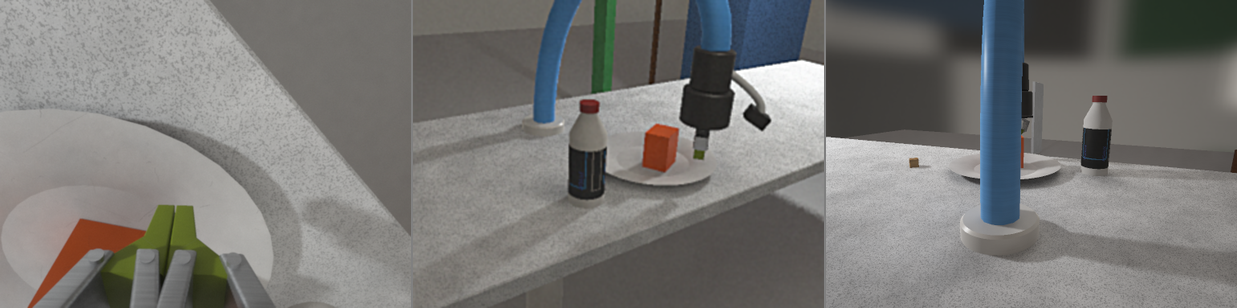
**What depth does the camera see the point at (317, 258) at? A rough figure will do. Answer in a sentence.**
The point at (317, 258) is at a depth of 19cm.

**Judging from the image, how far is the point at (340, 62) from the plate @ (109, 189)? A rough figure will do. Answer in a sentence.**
Taking depth into account, the point at (340, 62) and the plate @ (109, 189) are 79cm apart.

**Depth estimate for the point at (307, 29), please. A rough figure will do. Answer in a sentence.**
The scene depth at the point at (307, 29) is 68cm.

